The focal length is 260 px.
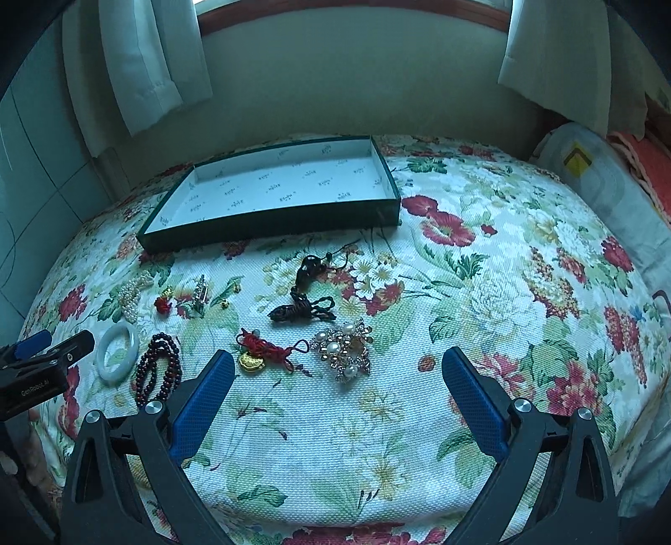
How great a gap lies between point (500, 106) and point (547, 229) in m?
0.50

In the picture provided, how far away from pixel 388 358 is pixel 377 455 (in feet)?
0.23

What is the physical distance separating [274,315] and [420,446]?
14.6cm

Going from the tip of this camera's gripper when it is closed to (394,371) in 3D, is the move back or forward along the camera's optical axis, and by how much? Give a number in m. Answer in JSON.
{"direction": "forward", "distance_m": 0.041}

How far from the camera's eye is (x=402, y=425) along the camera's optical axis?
144 mm

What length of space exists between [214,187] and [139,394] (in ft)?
1.13

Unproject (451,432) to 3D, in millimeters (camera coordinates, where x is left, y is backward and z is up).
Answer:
(-74, -135, -99)

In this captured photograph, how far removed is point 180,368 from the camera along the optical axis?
177 mm

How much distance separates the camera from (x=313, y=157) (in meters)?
0.40

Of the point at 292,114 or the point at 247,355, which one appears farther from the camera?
the point at 292,114

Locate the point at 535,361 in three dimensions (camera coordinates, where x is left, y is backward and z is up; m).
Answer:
(-0.159, -0.155, -0.065)

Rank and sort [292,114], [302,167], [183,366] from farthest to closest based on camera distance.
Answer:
[292,114]
[302,167]
[183,366]

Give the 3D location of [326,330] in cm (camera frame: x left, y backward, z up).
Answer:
(0.9, -19.6, -3.8)

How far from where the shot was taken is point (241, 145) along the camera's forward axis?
58.3cm

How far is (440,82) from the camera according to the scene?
464mm

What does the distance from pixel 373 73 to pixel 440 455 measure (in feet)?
2.27

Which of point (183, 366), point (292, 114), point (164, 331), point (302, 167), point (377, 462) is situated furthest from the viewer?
point (292, 114)

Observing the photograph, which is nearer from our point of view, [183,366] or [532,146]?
[183,366]

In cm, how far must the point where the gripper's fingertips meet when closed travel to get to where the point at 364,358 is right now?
4.9

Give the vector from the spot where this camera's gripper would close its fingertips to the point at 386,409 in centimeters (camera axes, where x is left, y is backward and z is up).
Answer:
(-3.0, -2.3, -4.8)

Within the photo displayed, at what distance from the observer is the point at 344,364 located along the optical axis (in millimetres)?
162

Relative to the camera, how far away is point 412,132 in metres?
0.57

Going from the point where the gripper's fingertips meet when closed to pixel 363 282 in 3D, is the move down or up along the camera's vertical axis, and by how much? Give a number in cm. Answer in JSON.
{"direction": "up", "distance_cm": 3.5}

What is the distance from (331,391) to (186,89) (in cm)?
65.1

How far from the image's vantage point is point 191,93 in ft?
1.31

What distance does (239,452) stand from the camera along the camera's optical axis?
0.14 metres

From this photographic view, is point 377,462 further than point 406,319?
No
